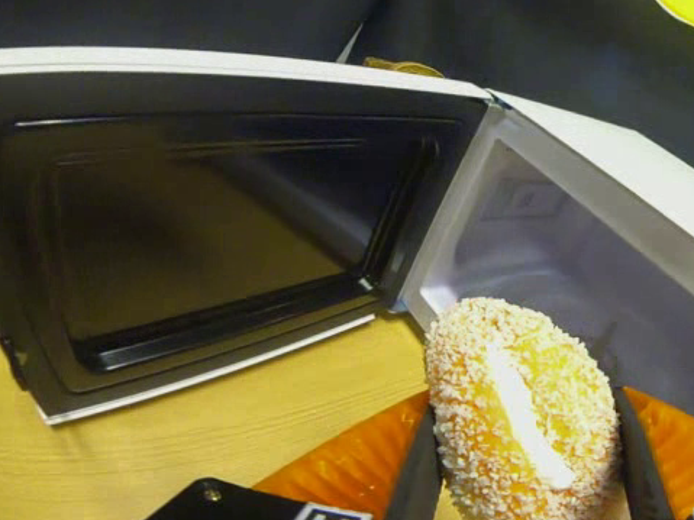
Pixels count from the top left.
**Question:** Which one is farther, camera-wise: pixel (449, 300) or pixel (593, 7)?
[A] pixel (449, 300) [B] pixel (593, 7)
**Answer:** B

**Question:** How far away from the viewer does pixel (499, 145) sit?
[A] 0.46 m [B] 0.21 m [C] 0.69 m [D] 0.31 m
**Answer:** D

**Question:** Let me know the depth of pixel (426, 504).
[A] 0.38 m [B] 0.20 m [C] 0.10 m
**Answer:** C

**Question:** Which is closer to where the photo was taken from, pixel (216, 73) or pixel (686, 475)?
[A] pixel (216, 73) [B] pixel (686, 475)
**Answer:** B

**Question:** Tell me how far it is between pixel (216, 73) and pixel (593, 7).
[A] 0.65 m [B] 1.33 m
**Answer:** A

